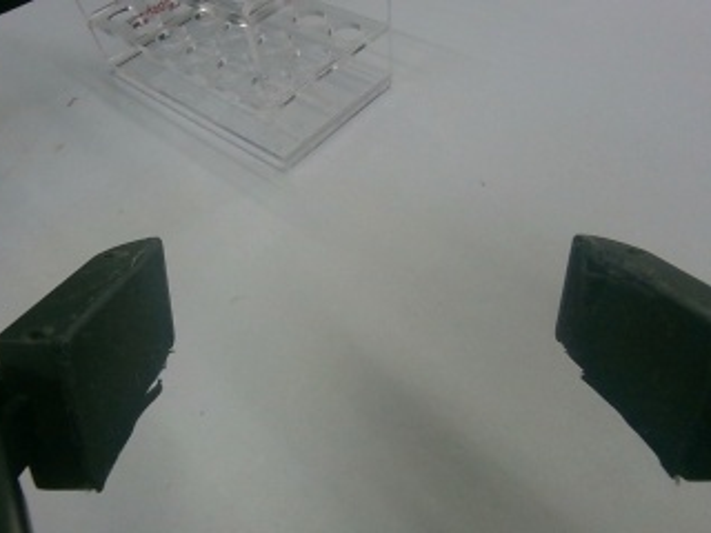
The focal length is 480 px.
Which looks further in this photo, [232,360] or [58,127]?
[58,127]

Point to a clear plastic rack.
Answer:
(249, 69)

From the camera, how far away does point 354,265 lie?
0.188m

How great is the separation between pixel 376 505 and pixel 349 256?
9.0cm

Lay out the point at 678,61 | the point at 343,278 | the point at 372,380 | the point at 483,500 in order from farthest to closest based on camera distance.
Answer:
the point at 678,61, the point at 343,278, the point at 372,380, the point at 483,500

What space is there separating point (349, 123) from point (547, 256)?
0.114 meters

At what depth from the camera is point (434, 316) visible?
17.3cm

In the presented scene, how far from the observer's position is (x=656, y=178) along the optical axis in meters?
0.202

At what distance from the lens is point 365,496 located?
0.140m

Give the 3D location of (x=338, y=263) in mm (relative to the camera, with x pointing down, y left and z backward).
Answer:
(-1, 7, -189)

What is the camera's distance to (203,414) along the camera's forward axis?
0.157 meters

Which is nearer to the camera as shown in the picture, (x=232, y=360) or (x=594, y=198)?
(x=232, y=360)

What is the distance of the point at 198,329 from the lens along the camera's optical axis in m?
0.176

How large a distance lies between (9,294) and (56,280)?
2.0 cm

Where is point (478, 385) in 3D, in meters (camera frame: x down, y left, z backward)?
(0.038, -0.039, -0.157)

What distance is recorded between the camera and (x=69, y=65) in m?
0.294

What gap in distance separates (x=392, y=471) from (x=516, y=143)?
15.3 cm

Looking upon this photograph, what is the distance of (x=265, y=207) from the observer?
210 millimetres
